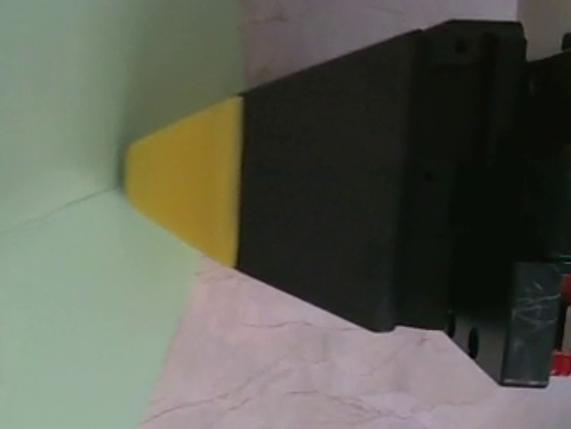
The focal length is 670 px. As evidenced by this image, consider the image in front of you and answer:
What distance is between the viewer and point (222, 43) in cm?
18.3

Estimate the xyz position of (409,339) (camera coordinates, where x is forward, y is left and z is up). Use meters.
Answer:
(0.271, -0.050, -0.050)

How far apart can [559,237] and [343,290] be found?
0.136ft

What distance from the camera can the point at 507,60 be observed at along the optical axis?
139mm

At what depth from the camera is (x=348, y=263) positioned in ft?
0.448

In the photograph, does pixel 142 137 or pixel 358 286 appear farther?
pixel 142 137

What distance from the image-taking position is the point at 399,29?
0.788ft

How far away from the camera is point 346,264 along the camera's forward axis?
136 millimetres

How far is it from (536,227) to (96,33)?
103 millimetres

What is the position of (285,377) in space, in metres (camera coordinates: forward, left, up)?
(0.217, 0.000, -0.054)

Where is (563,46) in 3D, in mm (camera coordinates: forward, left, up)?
(145, -56, 33)

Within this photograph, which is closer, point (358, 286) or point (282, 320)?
point (358, 286)

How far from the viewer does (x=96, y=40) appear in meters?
0.155

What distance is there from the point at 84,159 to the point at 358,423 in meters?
0.153

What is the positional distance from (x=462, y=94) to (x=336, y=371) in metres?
0.126

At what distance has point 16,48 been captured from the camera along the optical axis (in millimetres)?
141

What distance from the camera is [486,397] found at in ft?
1.079

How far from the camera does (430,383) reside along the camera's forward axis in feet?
0.940

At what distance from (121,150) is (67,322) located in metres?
0.044

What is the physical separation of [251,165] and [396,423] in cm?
17.3

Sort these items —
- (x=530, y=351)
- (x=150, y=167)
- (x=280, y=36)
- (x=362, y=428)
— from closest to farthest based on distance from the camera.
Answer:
(x=530, y=351) < (x=150, y=167) < (x=280, y=36) < (x=362, y=428)

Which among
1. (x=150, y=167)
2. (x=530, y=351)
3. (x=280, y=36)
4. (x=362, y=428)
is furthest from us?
(x=362, y=428)
